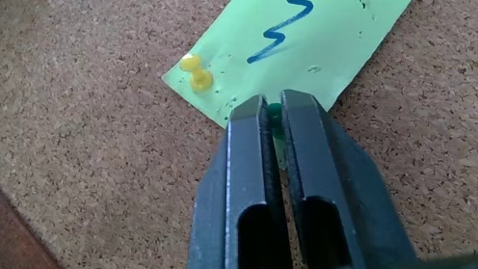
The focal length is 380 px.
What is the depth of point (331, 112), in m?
0.12
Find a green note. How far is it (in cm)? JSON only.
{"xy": [322, 1], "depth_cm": 13.9}
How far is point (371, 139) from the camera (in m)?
0.12
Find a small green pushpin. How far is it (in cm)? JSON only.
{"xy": [275, 108], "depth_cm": 10.3}
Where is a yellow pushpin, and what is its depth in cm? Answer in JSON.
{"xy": [201, 79], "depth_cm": 13.1}
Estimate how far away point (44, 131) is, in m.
0.13
